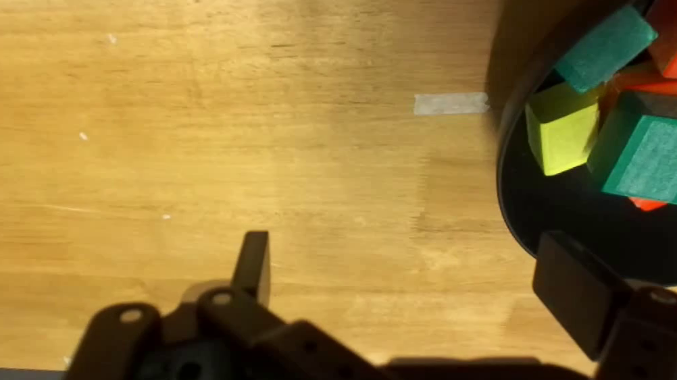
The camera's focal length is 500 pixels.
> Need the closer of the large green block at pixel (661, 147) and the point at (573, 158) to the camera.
Looks like the large green block at pixel (661, 147).
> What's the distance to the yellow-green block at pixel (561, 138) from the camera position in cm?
I'd estimate 25.2 cm.
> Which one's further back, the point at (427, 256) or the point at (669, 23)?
Farther: the point at (427, 256)
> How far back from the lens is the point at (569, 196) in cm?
Roughly 28.4 cm.
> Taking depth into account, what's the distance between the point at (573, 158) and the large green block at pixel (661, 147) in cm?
It comes to 4.3 cm.
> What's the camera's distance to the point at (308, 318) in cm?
That's 41.2 cm.
